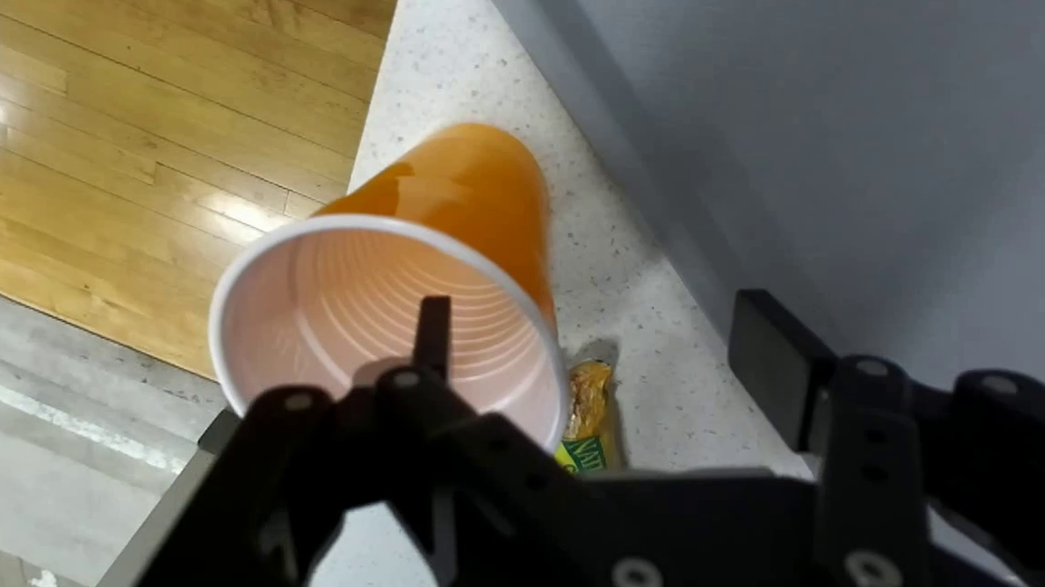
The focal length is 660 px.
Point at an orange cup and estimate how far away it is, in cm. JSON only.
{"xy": [435, 232], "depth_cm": 14.0}
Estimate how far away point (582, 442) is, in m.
0.282
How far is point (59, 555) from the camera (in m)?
2.111
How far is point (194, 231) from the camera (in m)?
1.390
